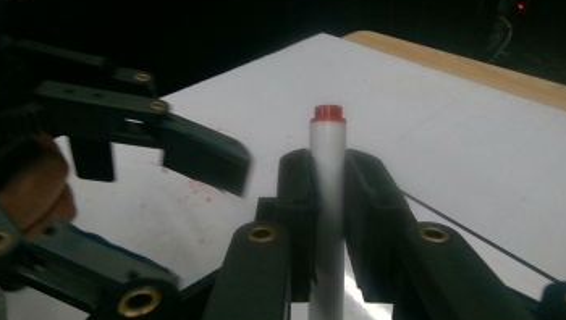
What's the distance to the marker near (327, 186) from the camera position?
=> 10 centimeters
depth check: the point at (519, 257) beyond the point at (21, 117)? True or false?
=> true
Give me the range from the camera to the point at (223, 54).
=> 124 centimeters
how far away is the point at (173, 149) from the camera in this shot
=> 16 centimeters
Give me the direct distance from the marker near (327, 186) to the point at (223, 54).
=> 122 centimeters
